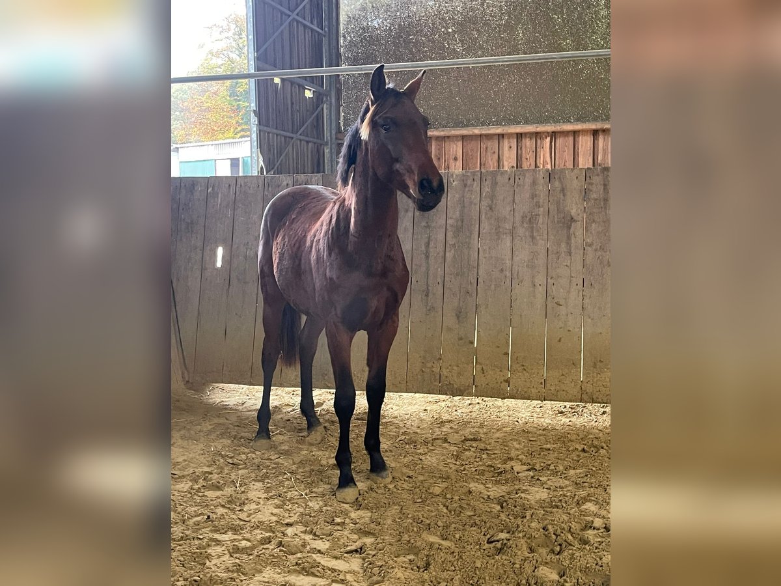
* **the bay horse at x=346, y=265 longest visible dimension:** 2.1 meters
